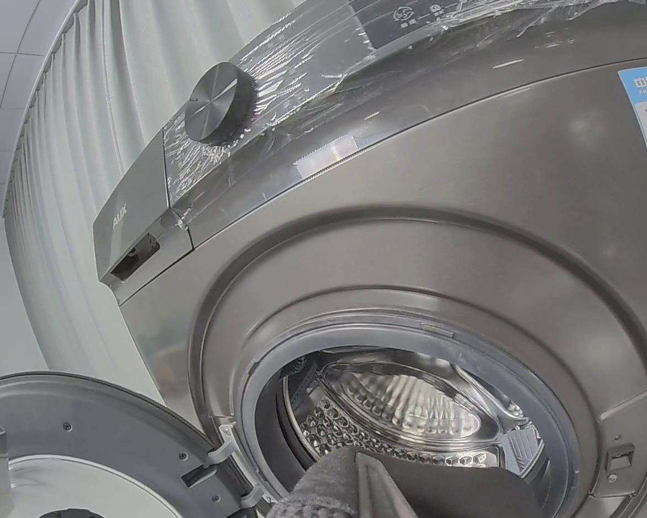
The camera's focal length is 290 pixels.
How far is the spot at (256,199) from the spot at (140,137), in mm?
1139 millimeters

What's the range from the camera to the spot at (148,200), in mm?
255 millimeters

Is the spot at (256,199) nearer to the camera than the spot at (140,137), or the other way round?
the spot at (256,199)

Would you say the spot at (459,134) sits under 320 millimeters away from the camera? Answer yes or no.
yes

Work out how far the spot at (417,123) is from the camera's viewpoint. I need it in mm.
147 millimeters

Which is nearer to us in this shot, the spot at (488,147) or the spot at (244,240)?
the spot at (488,147)

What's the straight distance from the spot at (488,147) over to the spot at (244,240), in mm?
171 millimeters

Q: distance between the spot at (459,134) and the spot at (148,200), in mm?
264 millimeters

